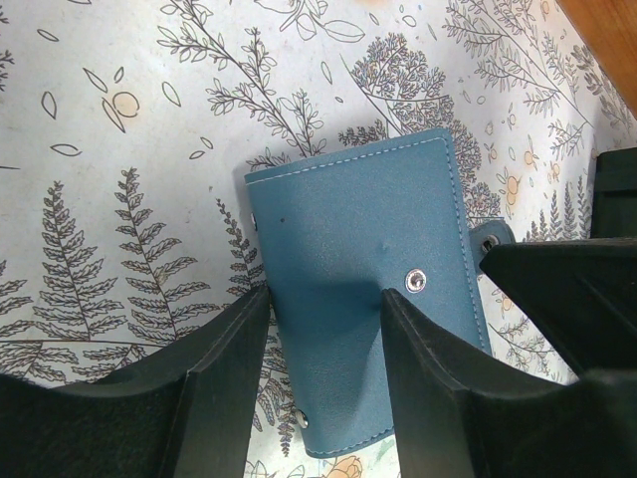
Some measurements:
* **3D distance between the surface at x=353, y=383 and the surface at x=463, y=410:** 98 millimeters
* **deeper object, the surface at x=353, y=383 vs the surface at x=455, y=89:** the surface at x=455, y=89
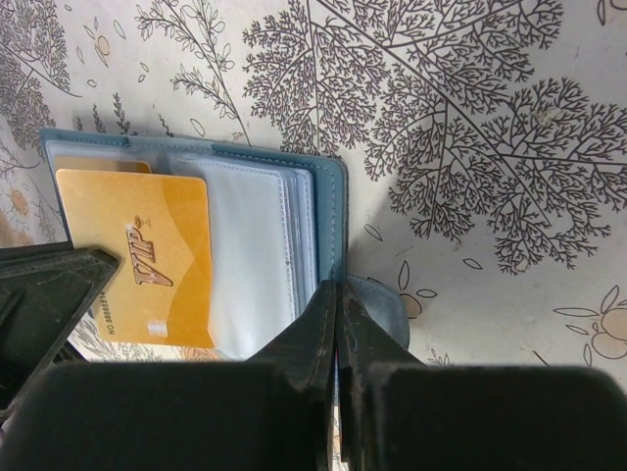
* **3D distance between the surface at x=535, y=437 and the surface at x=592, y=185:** 89 millimeters
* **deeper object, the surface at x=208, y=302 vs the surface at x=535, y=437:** the surface at x=208, y=302
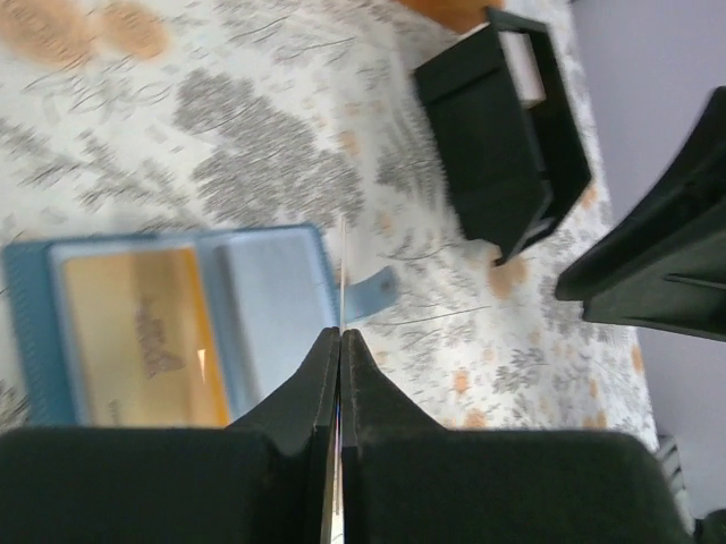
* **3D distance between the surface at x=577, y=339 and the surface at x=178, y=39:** 483 millimeters
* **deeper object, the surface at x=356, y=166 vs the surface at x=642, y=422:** the surface at x=642, y=422
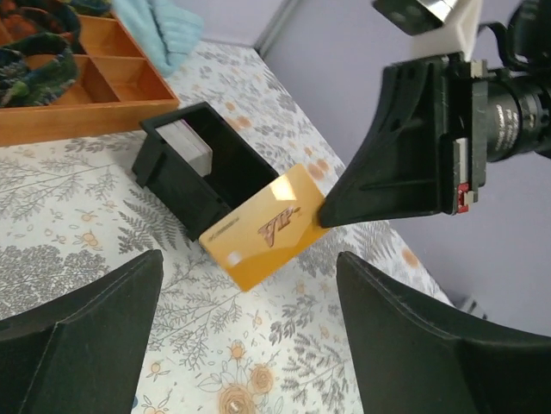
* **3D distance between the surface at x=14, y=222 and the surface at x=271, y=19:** 723 millimeters
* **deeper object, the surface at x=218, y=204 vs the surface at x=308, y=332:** the surface at x=308, y=332
